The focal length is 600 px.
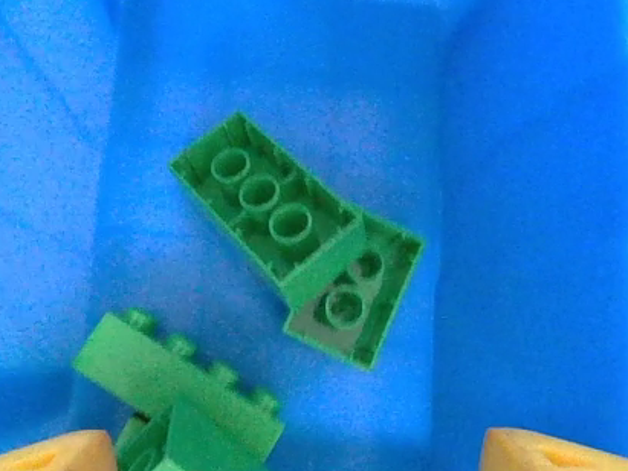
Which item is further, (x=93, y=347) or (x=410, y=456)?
(x=410, y=456)

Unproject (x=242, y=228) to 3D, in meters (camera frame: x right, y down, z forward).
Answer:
(-0.022, -0.002, 0.186)

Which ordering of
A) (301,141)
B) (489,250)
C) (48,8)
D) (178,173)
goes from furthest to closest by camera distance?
1. (301,141)
2. (178,173)
3. (489,250)
4. (48,8)

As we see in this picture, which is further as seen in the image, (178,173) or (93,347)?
(178,173)

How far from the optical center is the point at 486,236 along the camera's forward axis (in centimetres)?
17.5

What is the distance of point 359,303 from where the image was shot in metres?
0.19

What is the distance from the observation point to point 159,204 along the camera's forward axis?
0.21 meters

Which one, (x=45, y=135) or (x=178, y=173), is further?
(x=178, y=173)

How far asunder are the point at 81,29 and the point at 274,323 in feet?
0.37

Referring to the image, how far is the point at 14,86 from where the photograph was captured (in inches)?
5.39

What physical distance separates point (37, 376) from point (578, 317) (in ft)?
0.45

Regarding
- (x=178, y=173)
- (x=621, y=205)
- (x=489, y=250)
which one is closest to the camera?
(x=621, y=205)

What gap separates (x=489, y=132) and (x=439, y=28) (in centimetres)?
7.0

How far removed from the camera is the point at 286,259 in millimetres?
179

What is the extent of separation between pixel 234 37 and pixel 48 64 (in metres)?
0.09

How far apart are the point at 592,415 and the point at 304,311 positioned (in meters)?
0.09

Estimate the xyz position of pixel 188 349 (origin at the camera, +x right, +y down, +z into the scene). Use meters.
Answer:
(-0.037, 0.033, 0.175)

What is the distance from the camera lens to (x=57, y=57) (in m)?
0.16

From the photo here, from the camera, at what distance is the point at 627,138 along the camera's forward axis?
122 millimetres

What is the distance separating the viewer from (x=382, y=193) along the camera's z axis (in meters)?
0.22

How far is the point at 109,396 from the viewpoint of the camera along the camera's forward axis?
195mm

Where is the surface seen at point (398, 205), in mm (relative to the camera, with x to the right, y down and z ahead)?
(31, -11, 222)

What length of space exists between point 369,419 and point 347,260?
6.2 cm
